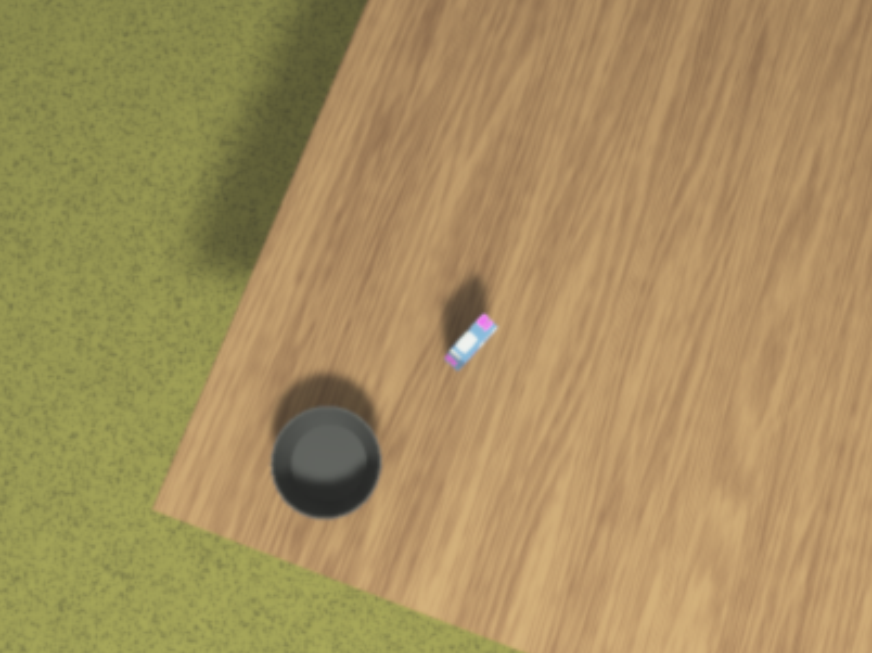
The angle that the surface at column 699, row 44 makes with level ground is 0 deg.
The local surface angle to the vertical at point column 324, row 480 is 90 deg.
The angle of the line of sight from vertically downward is 9 deg.
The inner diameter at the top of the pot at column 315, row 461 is 9.6 cm.
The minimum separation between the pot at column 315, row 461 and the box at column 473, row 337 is 10.0 cm.
